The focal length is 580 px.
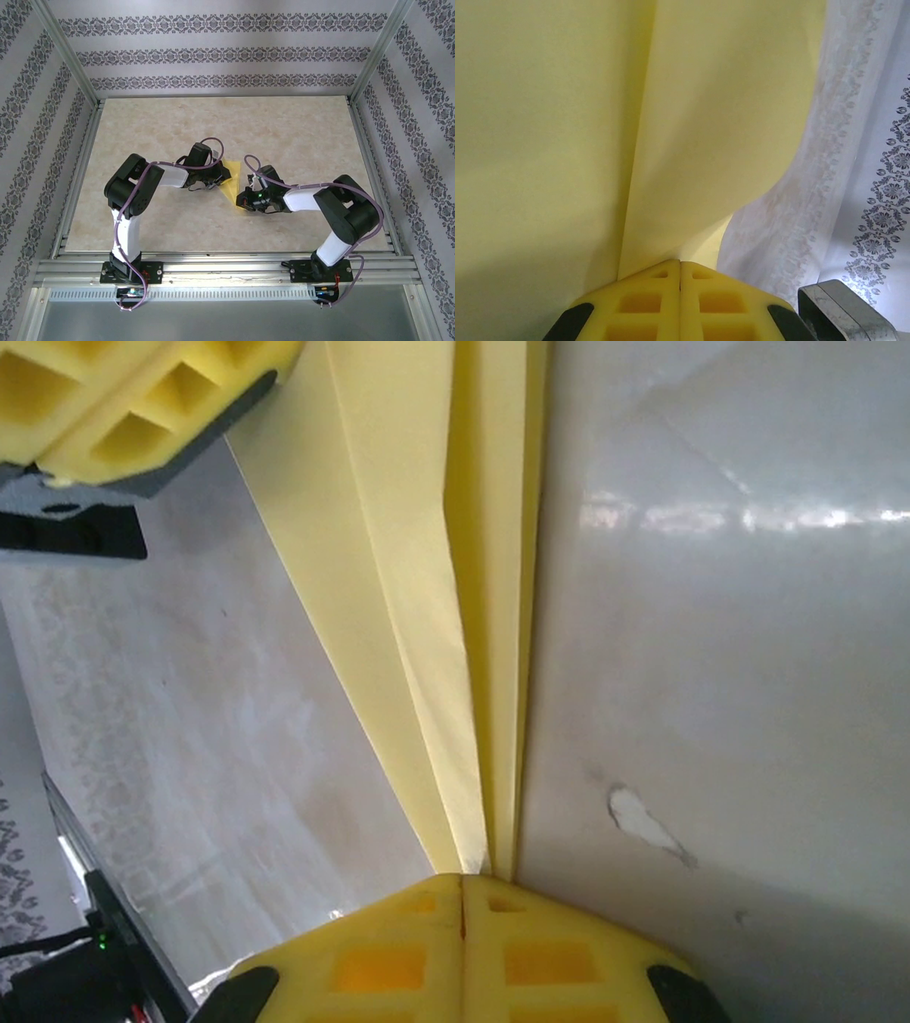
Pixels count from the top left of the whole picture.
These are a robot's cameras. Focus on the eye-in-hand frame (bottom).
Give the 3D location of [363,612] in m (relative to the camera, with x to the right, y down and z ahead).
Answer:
(-0.016, -0.012, 0.100)

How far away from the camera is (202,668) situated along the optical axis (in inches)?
6.51

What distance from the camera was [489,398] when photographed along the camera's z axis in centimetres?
6.7

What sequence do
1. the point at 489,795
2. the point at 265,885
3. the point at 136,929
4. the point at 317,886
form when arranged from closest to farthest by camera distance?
the point at 489,795 → the point at 317,886 → the point at 265,885 → the point at 136,929

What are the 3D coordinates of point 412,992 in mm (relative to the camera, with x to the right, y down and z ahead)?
(-4, 32, 59)

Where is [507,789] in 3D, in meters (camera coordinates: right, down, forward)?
(0.007, 0.015, 0.081)

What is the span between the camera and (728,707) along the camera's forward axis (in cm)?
5.7

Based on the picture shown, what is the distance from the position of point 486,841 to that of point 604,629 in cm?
3.9

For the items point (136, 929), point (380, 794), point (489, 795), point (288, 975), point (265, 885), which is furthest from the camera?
point (136, 929)

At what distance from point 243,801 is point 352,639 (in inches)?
3.42

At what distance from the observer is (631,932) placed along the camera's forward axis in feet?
0.236

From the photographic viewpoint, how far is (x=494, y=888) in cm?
8.3

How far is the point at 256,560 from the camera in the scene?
0.407 feet

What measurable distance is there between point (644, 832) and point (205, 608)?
12.8cm

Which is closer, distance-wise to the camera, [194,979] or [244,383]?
[244,383]

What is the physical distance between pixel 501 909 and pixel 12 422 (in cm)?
8.7

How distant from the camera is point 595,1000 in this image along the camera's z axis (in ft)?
0.190

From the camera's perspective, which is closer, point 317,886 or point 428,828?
point 428,828

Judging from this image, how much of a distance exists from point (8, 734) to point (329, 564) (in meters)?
0.641

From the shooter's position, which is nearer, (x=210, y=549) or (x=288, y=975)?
(x=288, y=975)

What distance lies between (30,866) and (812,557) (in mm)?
774

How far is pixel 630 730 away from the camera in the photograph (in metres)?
0.065

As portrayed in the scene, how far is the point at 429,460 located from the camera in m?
0.076
